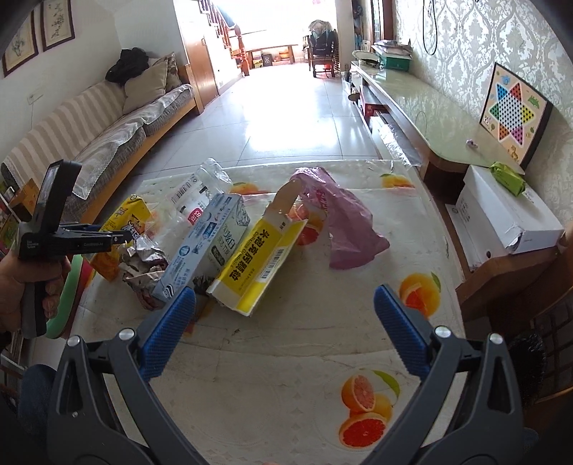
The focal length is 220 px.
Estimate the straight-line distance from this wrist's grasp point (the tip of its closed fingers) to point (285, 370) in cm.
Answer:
10.4

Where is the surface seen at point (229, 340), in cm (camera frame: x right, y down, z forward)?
(-5.5, 11.6, 19.2)

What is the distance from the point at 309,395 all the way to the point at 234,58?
3.90 m

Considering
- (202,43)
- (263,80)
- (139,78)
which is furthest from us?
(263,80)

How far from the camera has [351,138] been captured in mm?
1264

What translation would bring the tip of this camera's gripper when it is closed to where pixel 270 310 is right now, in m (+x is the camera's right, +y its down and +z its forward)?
(-0.015, 0.050, 0.081)

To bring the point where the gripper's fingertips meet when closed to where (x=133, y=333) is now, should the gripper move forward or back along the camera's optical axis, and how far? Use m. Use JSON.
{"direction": "back", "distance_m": 0.067}

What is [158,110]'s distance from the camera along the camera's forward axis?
4.349 feet

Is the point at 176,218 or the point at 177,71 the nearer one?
the point at 176,218

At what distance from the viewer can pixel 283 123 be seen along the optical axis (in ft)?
4.94

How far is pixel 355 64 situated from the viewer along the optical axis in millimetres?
1238

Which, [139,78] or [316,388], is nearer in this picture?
[316,388]

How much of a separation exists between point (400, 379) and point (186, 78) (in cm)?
243.0

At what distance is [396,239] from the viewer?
24.2cm

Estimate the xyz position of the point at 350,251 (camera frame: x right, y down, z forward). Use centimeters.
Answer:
(6.8, 2.9, 22.1)

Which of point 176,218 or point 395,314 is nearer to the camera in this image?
point 395,314

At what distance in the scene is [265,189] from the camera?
33.4cm

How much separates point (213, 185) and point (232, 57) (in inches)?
140.22

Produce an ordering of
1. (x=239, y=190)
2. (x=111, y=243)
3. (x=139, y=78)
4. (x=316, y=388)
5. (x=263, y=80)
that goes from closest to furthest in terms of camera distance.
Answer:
(x=316, y=388), (x=111, y=243), (x=239, y=190), (x=139, y=78), (x=263, y=80)

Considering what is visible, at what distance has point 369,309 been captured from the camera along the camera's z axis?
0.20 meters

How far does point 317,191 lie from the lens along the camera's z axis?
0.906 ft

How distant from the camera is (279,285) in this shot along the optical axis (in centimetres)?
22.7

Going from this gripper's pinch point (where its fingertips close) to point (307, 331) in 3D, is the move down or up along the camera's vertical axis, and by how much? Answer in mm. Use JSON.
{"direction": "down", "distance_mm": 65}

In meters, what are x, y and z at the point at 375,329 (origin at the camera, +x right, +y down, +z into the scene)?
(0.086, 0.101, 0.180)

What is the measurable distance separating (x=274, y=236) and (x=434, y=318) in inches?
7.67

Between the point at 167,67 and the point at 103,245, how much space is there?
2103mm

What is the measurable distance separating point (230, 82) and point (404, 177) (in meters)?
3.29
